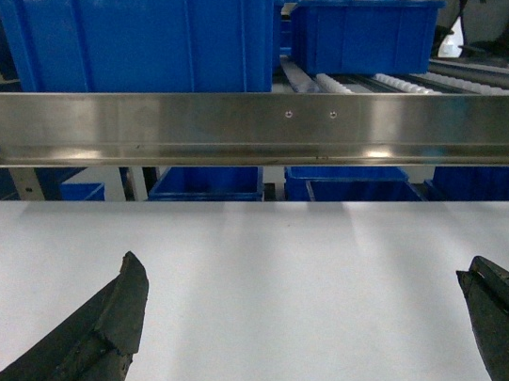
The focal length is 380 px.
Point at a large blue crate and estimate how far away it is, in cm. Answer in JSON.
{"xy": [94, 23], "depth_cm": 46.0}
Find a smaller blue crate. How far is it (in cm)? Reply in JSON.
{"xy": [181, 183], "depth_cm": 151.7}
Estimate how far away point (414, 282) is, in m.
0.453
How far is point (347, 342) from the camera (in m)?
0.379
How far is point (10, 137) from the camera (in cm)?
50.2
